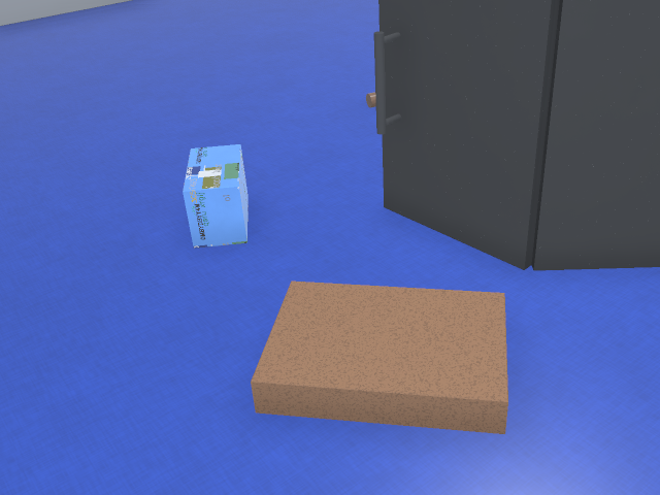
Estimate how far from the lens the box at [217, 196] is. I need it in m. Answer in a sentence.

The box at [217, 196] sits about 0.837 m away.

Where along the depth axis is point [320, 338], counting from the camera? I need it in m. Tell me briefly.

Depth: 0.650 m.

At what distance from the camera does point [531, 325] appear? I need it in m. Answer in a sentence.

I'd say 0.706 m.

